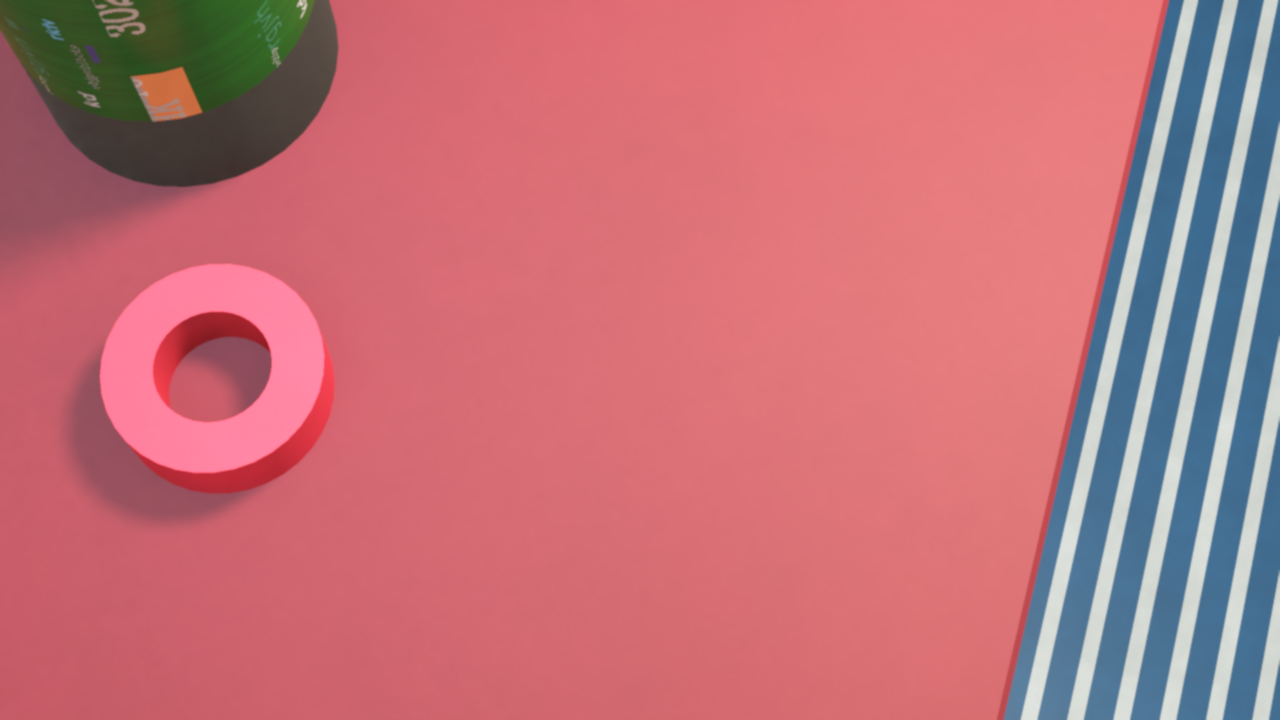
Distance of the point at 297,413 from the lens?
roughly 502 millimeters
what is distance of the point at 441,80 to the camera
roughly 560 millimeters
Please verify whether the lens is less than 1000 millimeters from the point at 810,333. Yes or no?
yes
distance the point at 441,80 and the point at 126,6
roughly 122 millimeters
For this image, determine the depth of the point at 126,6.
roughly 457 millimeters
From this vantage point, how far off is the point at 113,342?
roughly 509 millimeters
